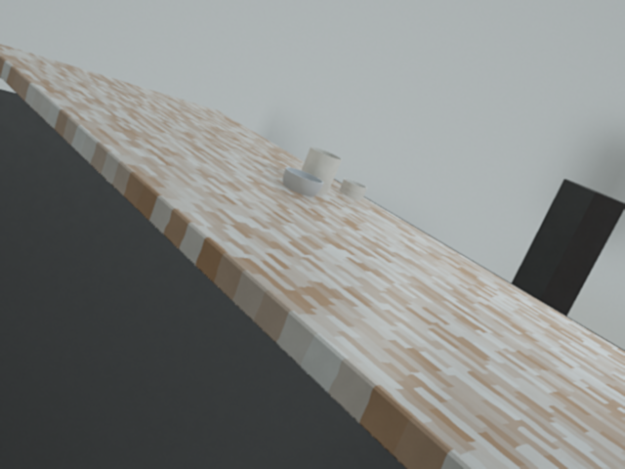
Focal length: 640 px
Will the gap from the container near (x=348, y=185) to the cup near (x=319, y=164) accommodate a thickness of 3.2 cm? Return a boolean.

True

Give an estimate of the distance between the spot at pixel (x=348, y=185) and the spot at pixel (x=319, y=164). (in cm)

10.9

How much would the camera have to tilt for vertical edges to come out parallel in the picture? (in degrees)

13

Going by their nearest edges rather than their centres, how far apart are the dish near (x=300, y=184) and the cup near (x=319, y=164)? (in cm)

0.8

